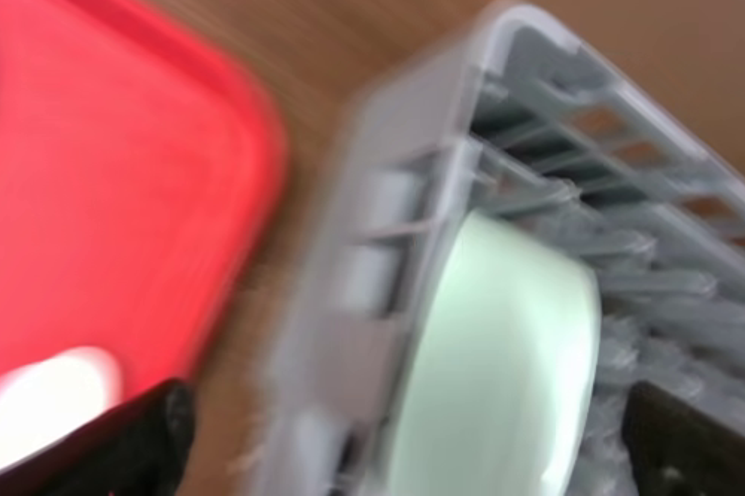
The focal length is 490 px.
(1) Suppose you drive the end effector forward by 20 mm. Would you still come up short of the mint bowl @ (510,355)?
Solution: Yes.
(2) Suppose you drive the end effector forward by 52 mm. Would you still come up short of the rack @ (370,258)?
Solution: Yes.
(3) Suppose you drive the end effector forward by 44 mm. Would you still come up short of the red serving tray @ (85,155)?
Solution: Yes.
(4) To center the gripper on the red serving tray @ (85,155), go left or right? Reply in plain English.
Solution: Horizontally, the red serving tray @ (85,155) is offset from the gripper to the left.
(5) What lateral offset separates the mint bowl @ (510,355) from the gripper's fingertips? Roughly is fine. Reply in plain English.
Solution: The lateral offset of the mint bowl @ (510,355) from the gripper fingertips is 29 mm to the right.
(6) Tell me the sideways distance I'd have to cover to line up with the rack @ (370,258). Roughly is fine. Reply in plain English.
Solution: The side offset from the fingertips to the rack @ (370,258) works out to 14 mm to the left.
